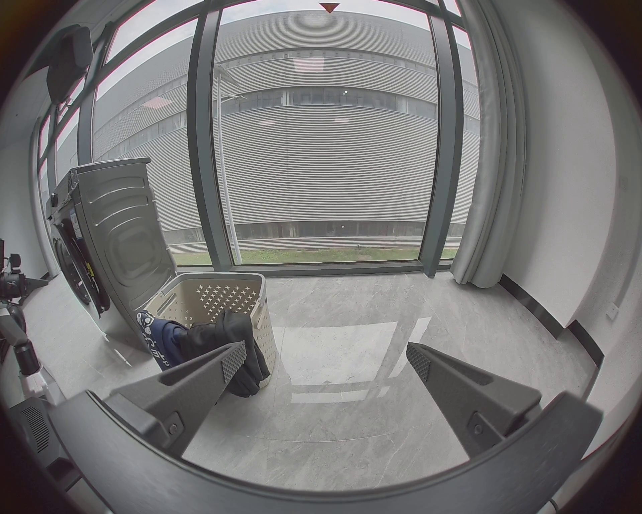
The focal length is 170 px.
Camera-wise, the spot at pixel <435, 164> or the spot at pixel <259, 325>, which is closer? the spot at pixel <259, 325>
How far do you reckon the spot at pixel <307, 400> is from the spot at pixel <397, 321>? about 56.1 cm
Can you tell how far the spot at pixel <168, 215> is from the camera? about 100.7 cm
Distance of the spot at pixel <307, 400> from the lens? about 48.8 cm
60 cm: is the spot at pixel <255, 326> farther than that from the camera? no
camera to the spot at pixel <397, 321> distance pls about 80.9 cm
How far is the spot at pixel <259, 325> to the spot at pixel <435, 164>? about 133.1 cm
